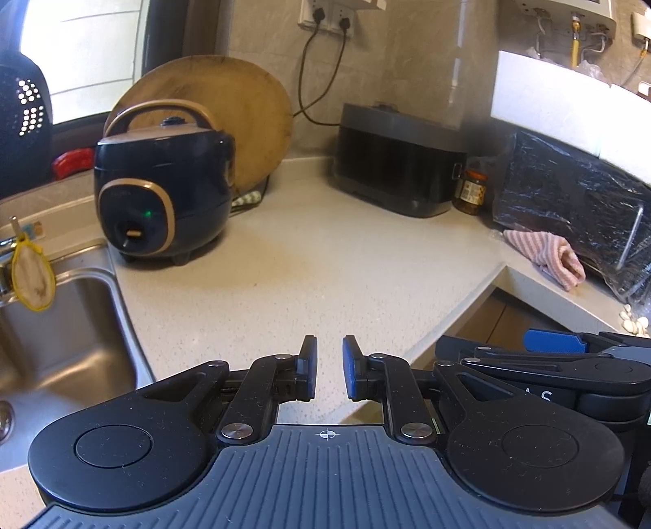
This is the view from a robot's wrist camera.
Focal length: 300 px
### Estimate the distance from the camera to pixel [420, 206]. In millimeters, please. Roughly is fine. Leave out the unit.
641

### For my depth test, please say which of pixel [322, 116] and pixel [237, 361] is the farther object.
pixel [322, 116]

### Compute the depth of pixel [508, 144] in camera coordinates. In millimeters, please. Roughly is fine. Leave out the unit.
558

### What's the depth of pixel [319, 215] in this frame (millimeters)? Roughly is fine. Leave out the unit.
601

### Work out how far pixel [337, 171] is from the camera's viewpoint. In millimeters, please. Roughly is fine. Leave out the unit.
741

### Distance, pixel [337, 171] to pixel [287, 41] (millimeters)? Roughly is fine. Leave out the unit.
374

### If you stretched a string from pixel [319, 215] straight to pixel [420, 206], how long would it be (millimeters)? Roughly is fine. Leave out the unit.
230

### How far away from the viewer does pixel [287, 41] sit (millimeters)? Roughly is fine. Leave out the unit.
587

